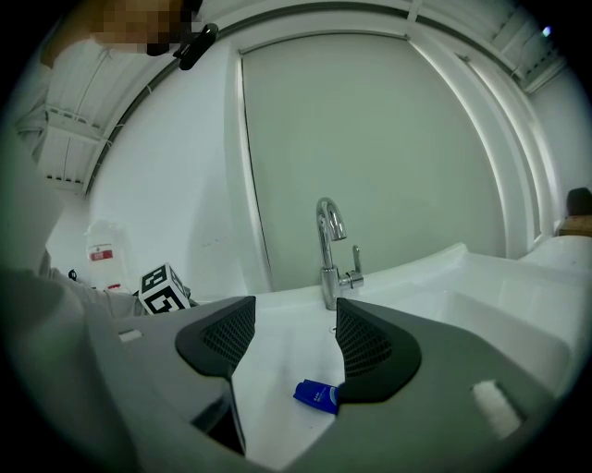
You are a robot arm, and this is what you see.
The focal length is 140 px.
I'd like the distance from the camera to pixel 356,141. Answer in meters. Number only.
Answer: 0.502
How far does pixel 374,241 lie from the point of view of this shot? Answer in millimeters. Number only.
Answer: 488
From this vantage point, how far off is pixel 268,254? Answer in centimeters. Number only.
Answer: 54.5
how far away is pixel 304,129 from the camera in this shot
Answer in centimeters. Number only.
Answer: 53.2
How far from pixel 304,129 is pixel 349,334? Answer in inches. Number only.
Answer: 26.9
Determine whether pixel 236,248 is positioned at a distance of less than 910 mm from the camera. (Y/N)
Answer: Y.
